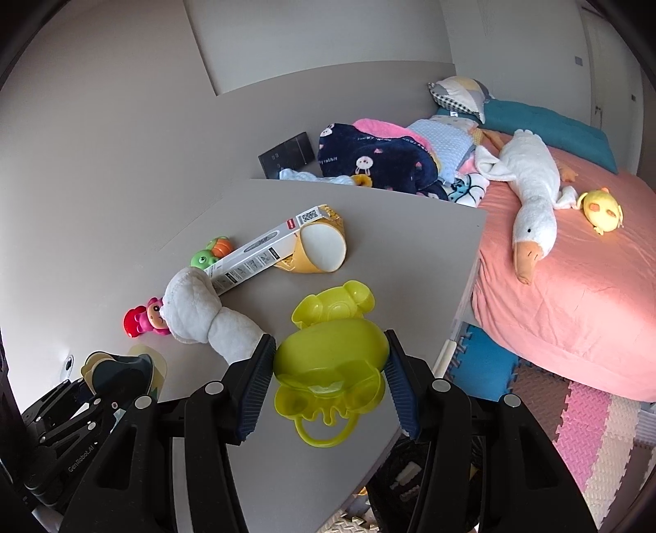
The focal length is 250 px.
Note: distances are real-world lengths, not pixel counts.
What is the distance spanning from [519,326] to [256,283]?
31.47 inches

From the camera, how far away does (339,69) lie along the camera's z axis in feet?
2.020

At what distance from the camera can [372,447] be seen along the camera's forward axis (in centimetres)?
13.8

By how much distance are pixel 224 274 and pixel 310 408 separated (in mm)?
199

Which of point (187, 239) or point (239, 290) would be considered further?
point (187, 239)

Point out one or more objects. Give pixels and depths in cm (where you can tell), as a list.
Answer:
- plush goose (529, 197): 56.8 cm
- tipped yellow paper cup (320, 250): 25.0 cm
- yellow-green bear-shaped plastic dish (332, 349): 10.2 cm
- bed (574, 267)

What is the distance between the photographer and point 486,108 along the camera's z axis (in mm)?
1142

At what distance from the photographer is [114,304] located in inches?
13.24

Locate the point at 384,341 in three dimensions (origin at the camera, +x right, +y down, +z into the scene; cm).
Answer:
(2.6, 3.0, 10.9)

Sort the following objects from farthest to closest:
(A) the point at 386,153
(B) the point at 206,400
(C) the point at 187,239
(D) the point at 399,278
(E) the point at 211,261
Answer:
(A) the point at 386,153, (C) the point at 187,239, (E) the point at 211,261, (D) the point at 399,278, (B) the point at 206,400

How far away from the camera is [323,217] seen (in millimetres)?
248

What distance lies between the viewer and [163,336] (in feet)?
0.828

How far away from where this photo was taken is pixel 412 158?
1.568 feet

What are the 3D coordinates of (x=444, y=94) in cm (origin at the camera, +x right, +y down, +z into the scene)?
(73.9, -115.5, 116.7)

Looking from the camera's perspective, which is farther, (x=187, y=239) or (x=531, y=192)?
(x=531, y=192)

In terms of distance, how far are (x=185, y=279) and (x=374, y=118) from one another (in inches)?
37.38

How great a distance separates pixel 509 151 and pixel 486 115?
2.581 ft

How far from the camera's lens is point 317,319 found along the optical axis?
0.125m
